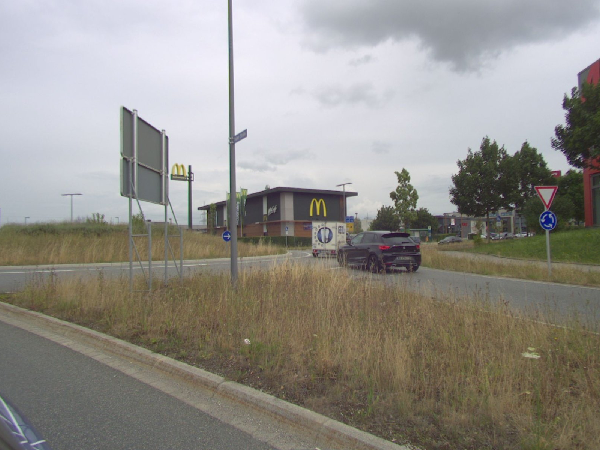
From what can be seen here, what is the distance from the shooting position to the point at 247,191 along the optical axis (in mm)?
66241

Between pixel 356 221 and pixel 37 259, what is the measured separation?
1124 inches

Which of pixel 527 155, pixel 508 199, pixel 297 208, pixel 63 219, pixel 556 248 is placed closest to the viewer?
pixel 556 248

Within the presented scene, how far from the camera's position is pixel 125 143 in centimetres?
703

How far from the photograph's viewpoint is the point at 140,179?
749 cm

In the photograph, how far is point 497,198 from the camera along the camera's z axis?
27.6m

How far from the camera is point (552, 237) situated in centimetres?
2187

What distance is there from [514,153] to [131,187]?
3690 centimetres

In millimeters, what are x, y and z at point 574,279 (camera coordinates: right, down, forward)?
(7786, 1498, 10542)

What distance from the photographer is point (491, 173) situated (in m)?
27.5

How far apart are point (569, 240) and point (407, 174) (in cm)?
1110

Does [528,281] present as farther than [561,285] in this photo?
Yes

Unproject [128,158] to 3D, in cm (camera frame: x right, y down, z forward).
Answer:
(-320, -120, 702)

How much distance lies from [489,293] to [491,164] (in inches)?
879

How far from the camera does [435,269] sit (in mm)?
14400

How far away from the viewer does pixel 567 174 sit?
42.1m

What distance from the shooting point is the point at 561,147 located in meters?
17.3

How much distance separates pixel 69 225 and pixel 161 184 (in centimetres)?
2012

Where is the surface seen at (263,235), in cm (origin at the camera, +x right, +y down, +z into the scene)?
(-653, 184, 6771)

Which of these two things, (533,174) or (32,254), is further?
(533,174)

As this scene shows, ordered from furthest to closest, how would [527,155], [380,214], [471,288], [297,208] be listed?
[380,214]
[297,208]
[527,155]
[471,288]

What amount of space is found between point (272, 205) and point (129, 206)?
5820 centimetres

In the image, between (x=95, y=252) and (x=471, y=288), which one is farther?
(x=95, y=252)
